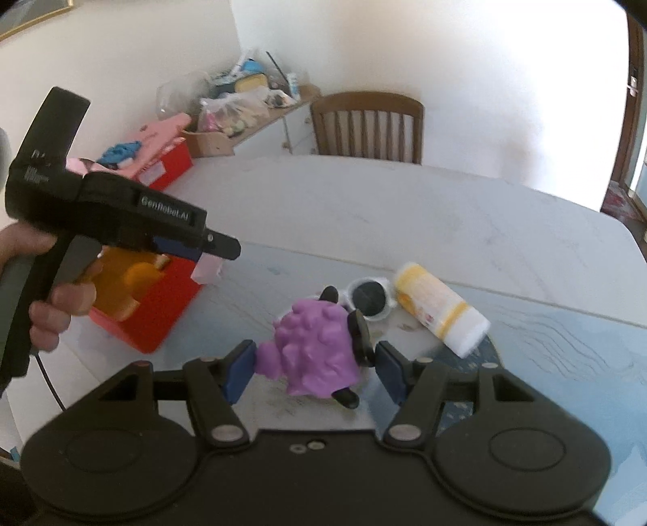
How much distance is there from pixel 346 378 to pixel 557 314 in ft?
0.999

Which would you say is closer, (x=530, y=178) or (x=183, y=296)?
(x=183, y=296)

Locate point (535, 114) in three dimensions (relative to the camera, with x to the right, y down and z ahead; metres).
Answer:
(0.803, -0.602, 0.775)

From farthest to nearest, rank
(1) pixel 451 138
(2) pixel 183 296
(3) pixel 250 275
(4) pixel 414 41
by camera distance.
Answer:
(1) pixel 451 138 > (4) pixel 414 41 > (3) pixel 250 275 > (2) pixel 183 296

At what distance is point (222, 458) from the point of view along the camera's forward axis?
4.8 centimetres

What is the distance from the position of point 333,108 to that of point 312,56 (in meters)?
0.261

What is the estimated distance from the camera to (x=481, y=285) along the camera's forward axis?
321mm

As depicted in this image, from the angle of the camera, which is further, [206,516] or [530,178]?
[530,178]

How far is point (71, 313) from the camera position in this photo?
0.486 ft

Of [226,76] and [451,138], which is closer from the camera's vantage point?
[226,76]

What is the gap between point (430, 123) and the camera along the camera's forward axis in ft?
3.327

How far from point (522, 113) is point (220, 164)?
3.487ft

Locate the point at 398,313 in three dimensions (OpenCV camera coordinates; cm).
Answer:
(8.5, 3.9, 31.5)

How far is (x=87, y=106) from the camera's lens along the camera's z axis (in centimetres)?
12.5

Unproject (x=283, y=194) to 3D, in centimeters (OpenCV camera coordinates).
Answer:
(-6.5, -15.1, 53.5)

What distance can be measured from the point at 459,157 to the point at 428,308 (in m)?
1.050

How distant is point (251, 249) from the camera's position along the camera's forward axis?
43.3 centimetres

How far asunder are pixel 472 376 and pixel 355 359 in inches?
2.18

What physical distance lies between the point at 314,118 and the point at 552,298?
3.579 ft

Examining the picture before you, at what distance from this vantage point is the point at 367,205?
46.6cm

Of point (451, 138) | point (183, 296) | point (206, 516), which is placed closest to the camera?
point (206, 516)

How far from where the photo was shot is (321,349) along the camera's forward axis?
4.95 inches

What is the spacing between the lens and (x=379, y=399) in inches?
9.87
